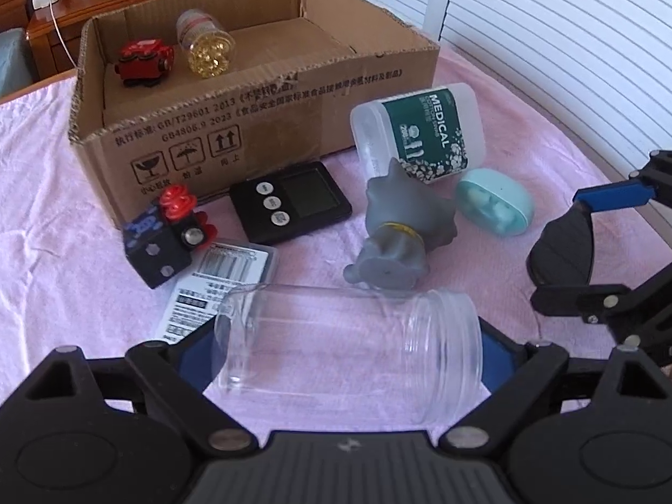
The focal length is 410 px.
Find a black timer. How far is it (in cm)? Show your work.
Position in the image: (285, 205)
Edges: (240, 219), (338, 187)
Apparent span = √((338 − 240)² + (219 − 187)²) = 103 px
Real span ≈ 6.8 cm
Depth = focal length × real span ÷ apparent span = 410 × 6.8 ÷ 103 = 27.1 cm
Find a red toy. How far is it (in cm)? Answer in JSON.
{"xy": [144, 60], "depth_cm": 30.7}
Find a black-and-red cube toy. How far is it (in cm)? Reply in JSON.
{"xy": [162, 239], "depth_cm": 19.5}
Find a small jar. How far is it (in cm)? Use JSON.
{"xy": [210, 48], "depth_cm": 32.1}
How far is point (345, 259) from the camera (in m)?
0.243
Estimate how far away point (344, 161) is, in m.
0.297
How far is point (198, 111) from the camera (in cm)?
20.8
